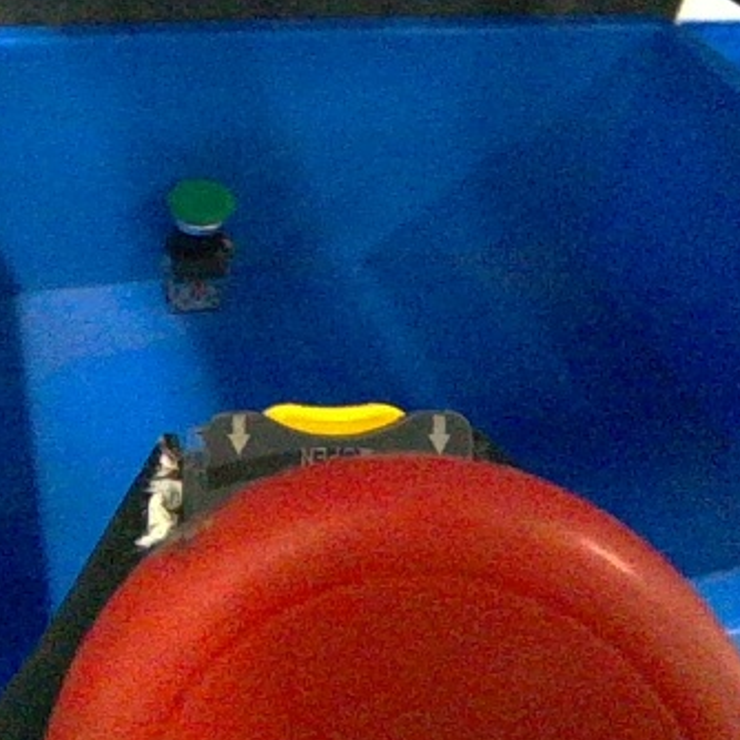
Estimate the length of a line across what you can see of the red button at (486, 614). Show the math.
Physical span ≈ 4.6 cm
Edge pixels: (100, 614), (712, 614)
Apparent span = 712 − 100 = 612 px
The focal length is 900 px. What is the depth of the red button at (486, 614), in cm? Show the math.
Depth = focal length × physical span / apparent span = 900 × 4.6 / 612 = 6.8 cm
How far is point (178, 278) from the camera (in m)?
0.52
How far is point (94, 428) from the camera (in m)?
0.47
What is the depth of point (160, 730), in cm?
6.5
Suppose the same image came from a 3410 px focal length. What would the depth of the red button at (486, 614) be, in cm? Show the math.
Depth = focal length × physical span / apparent span = 3410 × 4.6 / 612 = 25.6 cm
